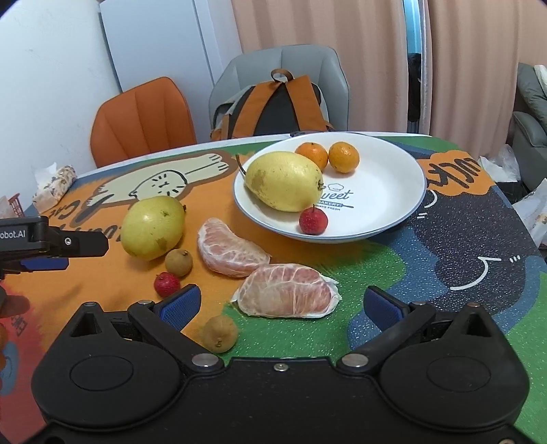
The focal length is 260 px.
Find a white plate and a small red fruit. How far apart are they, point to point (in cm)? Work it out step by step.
White plate: pixel (365, 202), depth ~ 26.5 cm
Small red fruit: pixel (314, 221), depth ~ 22.9 cm
Offset in the image plane ~ 6.5 cm
Depth offset = 26.5 - 22.9 = 3.6 cm
Distance = sqrt(offset in the image plane**2 + depth offset**2) = sqrt(6.5**2 + 3.6**2) = 7.4 cm
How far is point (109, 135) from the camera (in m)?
0.87
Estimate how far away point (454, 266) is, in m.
0.19
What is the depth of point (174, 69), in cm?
88.4
